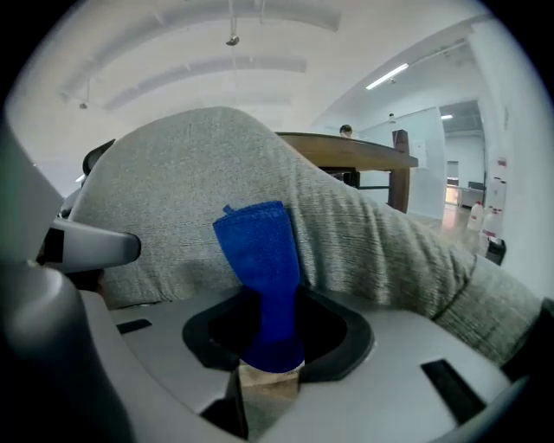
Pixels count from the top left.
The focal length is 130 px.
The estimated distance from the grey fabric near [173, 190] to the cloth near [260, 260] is 0.118 meters.
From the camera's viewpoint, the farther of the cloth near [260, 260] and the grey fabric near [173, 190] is the grey fabric.
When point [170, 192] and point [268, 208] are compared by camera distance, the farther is point [170, 192].
